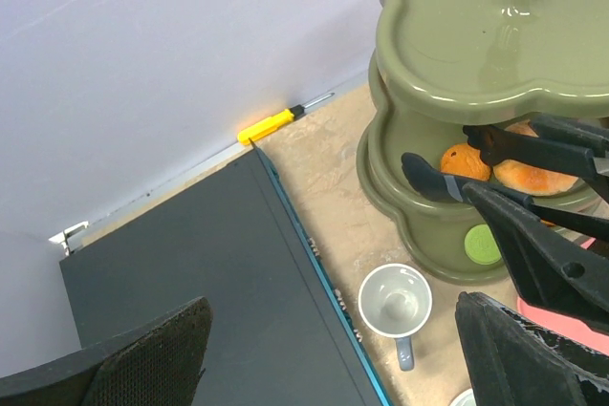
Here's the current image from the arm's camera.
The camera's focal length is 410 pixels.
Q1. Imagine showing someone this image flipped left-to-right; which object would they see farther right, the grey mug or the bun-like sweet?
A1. The grey mug

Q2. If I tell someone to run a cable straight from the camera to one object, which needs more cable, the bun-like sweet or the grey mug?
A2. The grey mug

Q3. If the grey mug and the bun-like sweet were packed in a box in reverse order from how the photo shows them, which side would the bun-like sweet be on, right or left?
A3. Left

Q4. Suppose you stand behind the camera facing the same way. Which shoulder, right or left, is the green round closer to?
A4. Right

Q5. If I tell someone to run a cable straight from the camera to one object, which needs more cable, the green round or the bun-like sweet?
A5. The green round

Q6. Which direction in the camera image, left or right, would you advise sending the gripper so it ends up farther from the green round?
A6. Left

